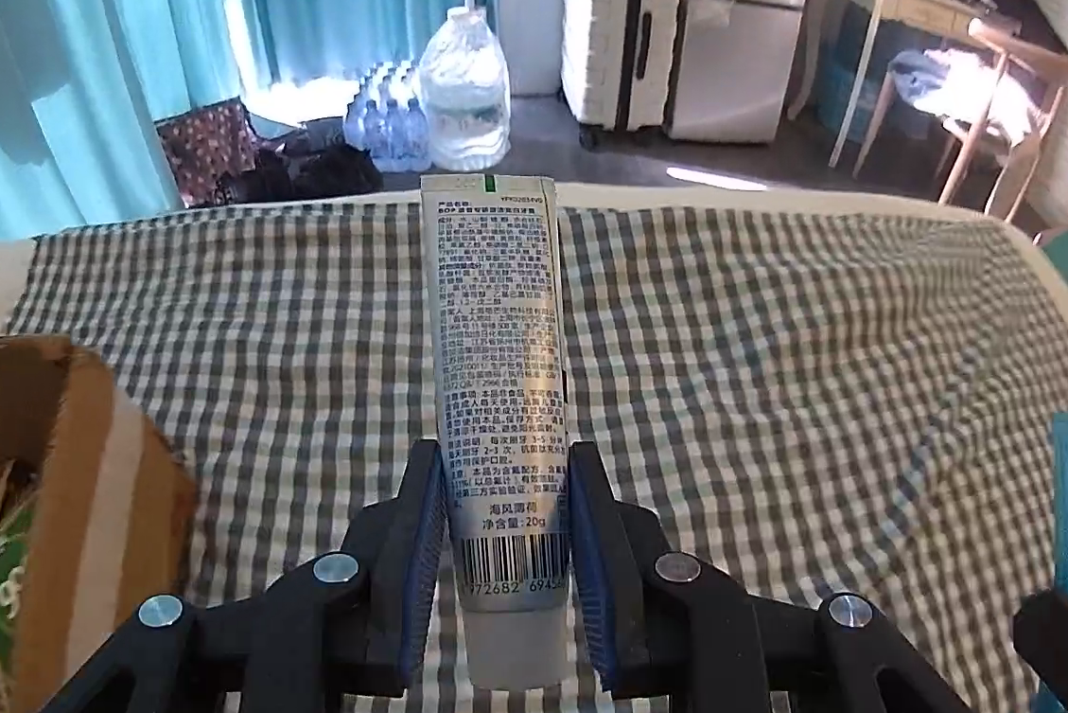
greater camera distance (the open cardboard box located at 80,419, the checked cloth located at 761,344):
The checked cloth.
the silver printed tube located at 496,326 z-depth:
12.0 cm.
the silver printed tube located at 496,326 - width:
2.6 cm.
